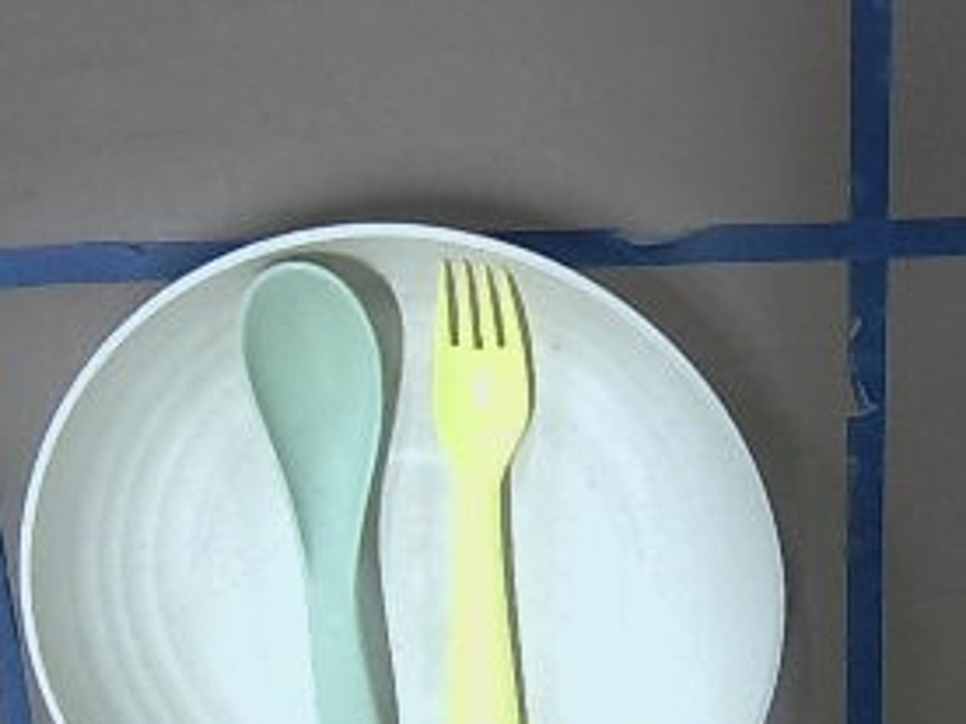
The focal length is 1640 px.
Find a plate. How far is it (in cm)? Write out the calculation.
Pixel: (162, 603)
Edge pixels: (22, 587), (782, 587)
Span in pixels = 782 - 22 = 760 px
Physical span ≈ 19.8 cm
Depth = focal length · physical span / span in pixels = 1640 · 19.8 / 760 = 42.7 cm
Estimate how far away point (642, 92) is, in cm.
40.9
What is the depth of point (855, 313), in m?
0.424
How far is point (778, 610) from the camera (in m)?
0.429
